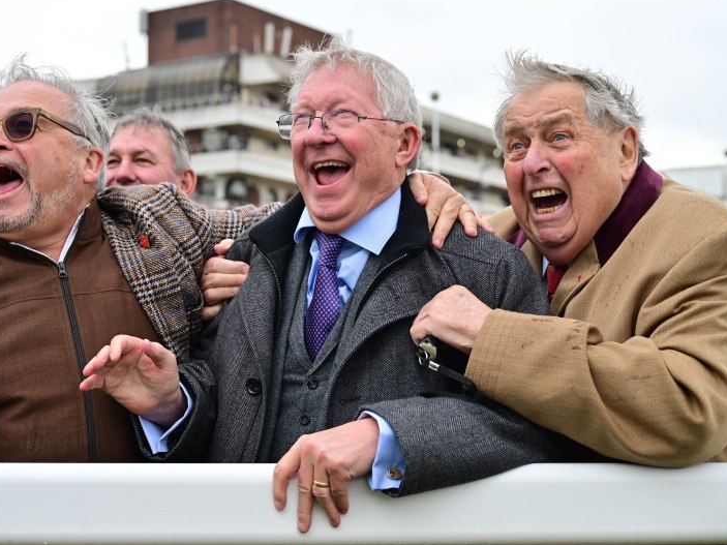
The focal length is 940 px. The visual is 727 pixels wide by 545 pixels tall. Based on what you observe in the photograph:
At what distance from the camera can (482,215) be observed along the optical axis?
10.6ft

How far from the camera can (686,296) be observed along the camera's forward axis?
85.4 inches

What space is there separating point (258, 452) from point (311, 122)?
965mm

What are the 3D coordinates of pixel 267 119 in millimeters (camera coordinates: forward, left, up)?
(50414, 5183, 8239)

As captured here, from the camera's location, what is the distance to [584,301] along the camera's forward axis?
8.12 ft

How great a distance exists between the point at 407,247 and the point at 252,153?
4753 cm

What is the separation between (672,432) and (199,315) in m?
1.61

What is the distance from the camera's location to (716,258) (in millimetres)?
2201

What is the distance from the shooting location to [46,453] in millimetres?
2554

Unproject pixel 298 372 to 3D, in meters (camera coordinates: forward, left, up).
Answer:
(2.57, 0.18, -0.28)

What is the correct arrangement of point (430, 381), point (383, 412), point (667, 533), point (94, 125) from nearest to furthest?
point (667, 533) → point (383, 412) → point (430, 381) → point (94, 125)

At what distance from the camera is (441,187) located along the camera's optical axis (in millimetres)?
2884

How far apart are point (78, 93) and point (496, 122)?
1356 millimetres

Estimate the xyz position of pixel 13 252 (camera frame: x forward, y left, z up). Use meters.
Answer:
(2.79, 1.05, 0.06)

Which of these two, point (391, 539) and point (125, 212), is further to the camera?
point (125, 212)

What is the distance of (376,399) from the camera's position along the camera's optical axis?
2.43 meters

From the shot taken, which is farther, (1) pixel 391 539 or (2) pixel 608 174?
(2) pixel 608 174

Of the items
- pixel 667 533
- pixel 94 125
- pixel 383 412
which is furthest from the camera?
pixel 94 125

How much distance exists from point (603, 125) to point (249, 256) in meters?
1.17

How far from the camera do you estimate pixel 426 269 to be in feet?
8.46

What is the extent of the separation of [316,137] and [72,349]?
36.6 inches

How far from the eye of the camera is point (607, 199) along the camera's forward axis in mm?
2600

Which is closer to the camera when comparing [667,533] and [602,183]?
[667,533]
